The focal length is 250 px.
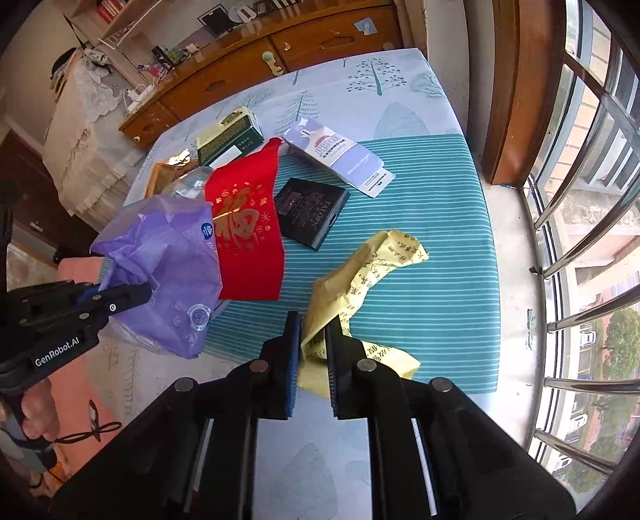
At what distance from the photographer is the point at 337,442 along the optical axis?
13.7 centimetres

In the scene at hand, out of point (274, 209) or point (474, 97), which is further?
point (474, 97)

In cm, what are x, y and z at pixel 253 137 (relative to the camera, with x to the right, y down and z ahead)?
(-7.5, -14.5, 28.2)

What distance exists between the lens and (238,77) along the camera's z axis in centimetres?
58.5

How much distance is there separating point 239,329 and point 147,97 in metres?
1.122

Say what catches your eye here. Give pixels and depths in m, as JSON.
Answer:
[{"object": "black box", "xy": [312, 212], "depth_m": 0.212}]

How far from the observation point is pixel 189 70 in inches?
22.00

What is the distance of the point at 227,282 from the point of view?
22.0 centimetres

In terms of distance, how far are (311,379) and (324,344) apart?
0.021 metres

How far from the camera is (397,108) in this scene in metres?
0.237

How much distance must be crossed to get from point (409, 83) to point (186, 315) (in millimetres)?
354

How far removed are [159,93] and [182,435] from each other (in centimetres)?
99.9

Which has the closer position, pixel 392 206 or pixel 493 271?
pixel 493 271

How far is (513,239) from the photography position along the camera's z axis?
440 millimetres

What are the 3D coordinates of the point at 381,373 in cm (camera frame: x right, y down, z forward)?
(2.2, 3.9, 7.1)

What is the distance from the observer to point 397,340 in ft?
0.504

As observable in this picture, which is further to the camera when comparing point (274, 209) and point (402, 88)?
point (402, 88)

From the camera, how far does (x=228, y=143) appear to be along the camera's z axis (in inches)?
10.89
